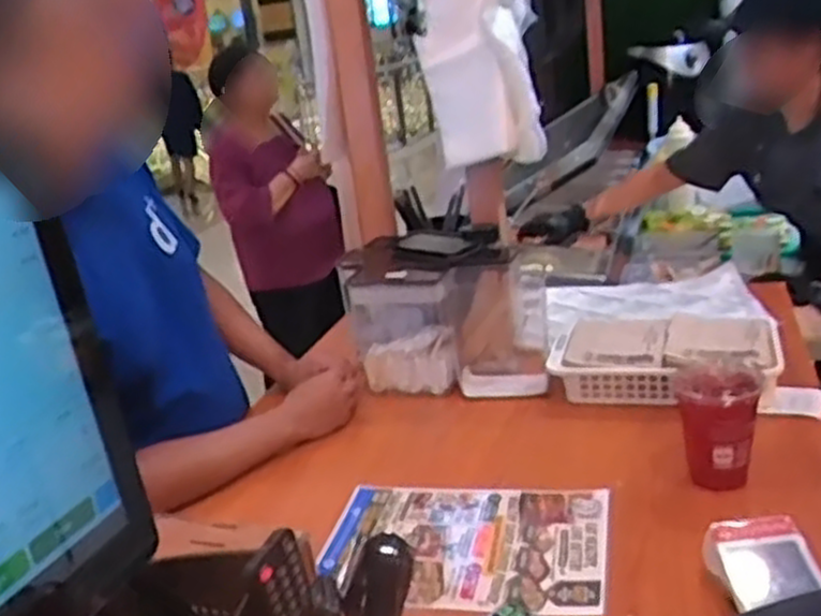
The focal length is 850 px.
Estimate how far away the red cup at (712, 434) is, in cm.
90.9
